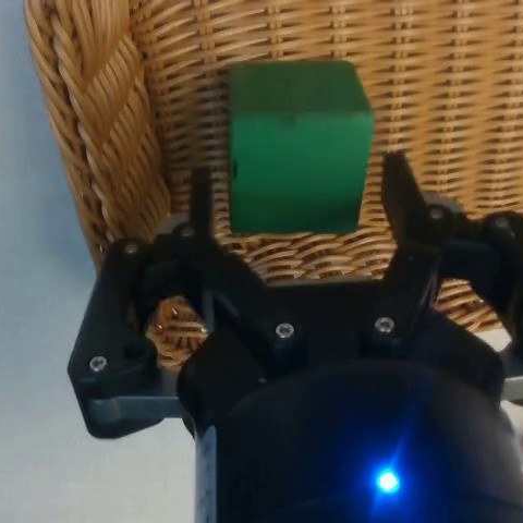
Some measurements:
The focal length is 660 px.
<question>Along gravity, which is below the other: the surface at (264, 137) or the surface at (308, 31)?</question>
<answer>the surface at (308, 31)</answer>
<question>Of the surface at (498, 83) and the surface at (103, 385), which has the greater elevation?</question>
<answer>the surface at (103, 385)</answer>
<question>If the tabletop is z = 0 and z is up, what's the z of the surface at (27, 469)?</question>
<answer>about 0 millimetres</answer>
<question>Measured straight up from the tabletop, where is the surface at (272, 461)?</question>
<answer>about 211 millimetres</answer>
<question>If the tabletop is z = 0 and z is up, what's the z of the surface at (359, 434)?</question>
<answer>about 210 millimetres</answer>
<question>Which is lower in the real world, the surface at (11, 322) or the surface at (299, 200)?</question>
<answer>the surface at (11, 322)</answer>
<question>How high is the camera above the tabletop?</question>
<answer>about 278 millimetres</answer>
